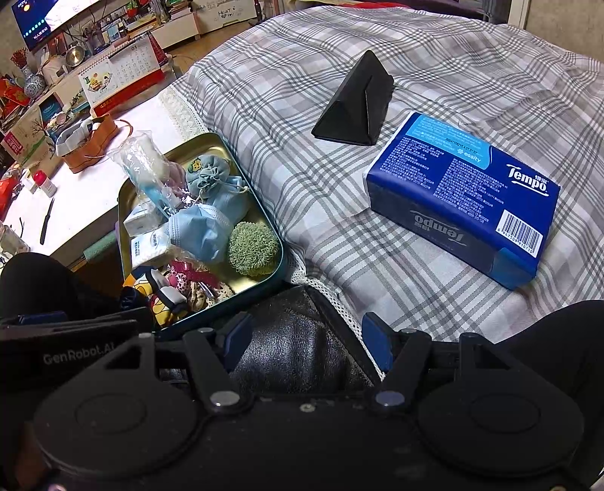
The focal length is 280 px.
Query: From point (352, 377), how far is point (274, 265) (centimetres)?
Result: 14.9
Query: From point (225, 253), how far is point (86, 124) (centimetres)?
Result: 60.6
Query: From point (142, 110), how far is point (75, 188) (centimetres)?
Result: 29.5
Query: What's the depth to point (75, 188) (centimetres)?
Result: 49.7
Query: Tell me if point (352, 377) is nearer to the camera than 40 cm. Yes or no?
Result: Yes
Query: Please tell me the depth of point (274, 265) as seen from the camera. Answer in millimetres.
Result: 308
